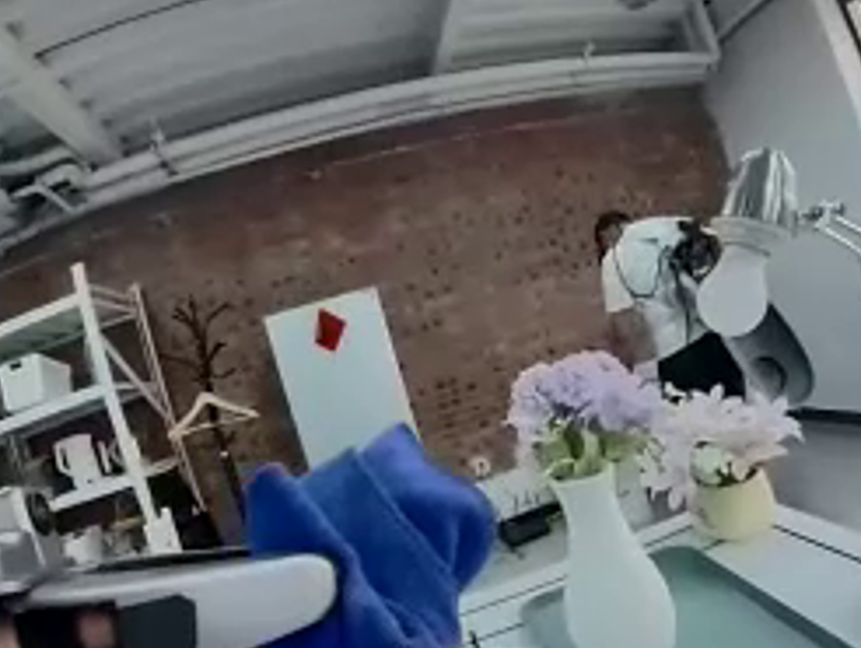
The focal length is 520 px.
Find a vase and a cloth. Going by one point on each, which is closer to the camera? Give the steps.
Vase: at (621, 611), depth ≈ 45.1 cm
Cloth: at (404, 530), depth ≈ 20.5 cm
Depths: 20.5 < 45.1
Closer to the camera: cloth
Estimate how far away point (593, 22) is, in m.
2.925
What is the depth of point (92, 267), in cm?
256.2
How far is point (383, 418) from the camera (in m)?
2.379
